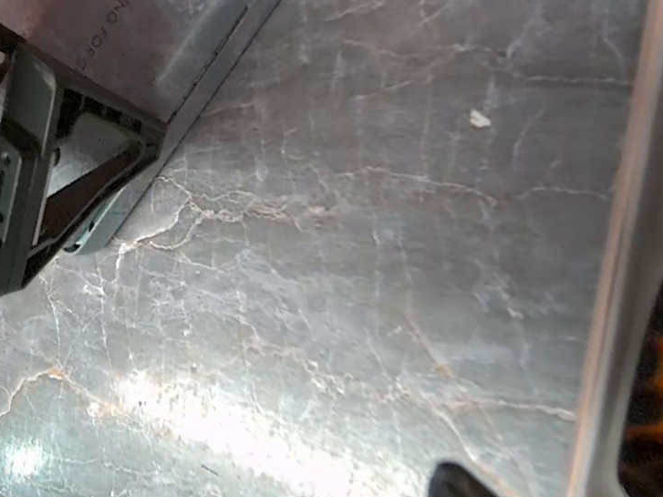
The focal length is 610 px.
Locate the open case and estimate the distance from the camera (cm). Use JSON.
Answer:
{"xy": [652, 227], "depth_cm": 20.3}

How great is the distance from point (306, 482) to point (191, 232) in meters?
0.092

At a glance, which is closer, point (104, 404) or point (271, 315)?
point (271, 315)

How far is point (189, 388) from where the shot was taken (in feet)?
0.803

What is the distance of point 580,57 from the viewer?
20.5cm

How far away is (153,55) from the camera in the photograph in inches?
8.17

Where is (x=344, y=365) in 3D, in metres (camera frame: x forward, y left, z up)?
(0.227, -0.001, -0.036)

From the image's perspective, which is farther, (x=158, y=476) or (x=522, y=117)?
(x=158, y=476)

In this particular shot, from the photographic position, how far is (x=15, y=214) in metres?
0.153

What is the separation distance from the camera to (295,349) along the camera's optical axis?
0.232 m

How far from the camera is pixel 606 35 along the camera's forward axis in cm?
20.4

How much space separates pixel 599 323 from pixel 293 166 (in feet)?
0.317

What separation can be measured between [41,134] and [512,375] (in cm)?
15.1

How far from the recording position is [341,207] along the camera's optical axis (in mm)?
226

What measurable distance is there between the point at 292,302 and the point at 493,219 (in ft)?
0.226

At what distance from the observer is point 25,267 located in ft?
0.561

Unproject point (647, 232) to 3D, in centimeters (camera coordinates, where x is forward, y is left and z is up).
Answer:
(20.4, -7.9, 0.6)
